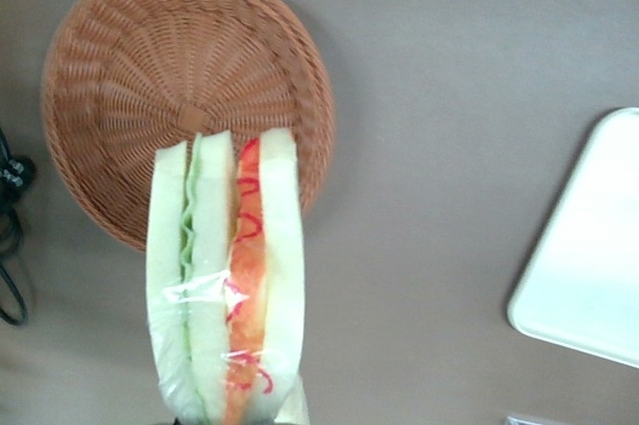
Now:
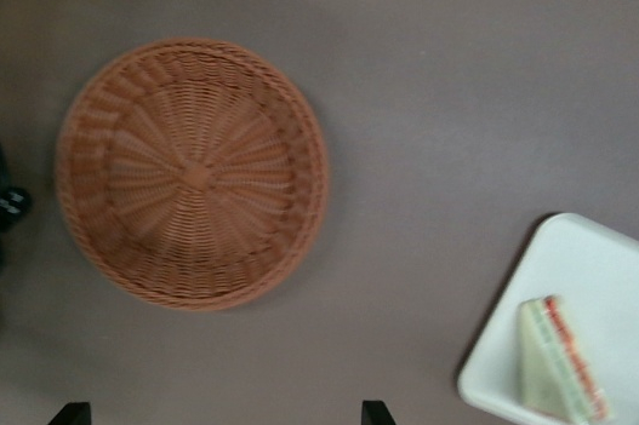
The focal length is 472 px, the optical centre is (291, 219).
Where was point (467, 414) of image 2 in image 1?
[524, 345]
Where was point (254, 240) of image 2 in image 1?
hidden
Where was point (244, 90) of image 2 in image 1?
[226, 13]
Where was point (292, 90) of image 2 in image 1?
[277, 3]
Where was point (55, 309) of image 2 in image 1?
[79, 273]
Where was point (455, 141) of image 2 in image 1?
[483, 36]
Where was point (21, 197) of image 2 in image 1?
[22, 166]
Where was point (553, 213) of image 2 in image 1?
[614, 109]
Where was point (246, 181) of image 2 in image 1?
[246, 117]
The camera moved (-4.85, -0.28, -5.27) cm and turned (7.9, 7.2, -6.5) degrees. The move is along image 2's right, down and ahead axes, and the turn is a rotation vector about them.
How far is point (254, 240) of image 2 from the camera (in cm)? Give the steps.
Match in image 1: hidden, so can't triangulate
Estimated depth ≈ 55.0 cm
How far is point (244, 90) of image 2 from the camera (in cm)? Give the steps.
Match in image 1: (226, 13)
Lens distortion: small
Corrected for the turn = (226, 13) rotated by (-7.9, -7.2, 6.5) degrees = (189, 74)
Disparity in x = 189 - 244 = -55 px
Pixels from centre = 189 - 291 = -102 px
Depth = (focal length · move right - pixels from centre · move ahead) / disparity = (472 · (-4.85) - (-102) · (-5.27)) / (-55) = (-2289.2 - 537.54) / (-55) = -2826.74 / (-55) = 51.4 cm
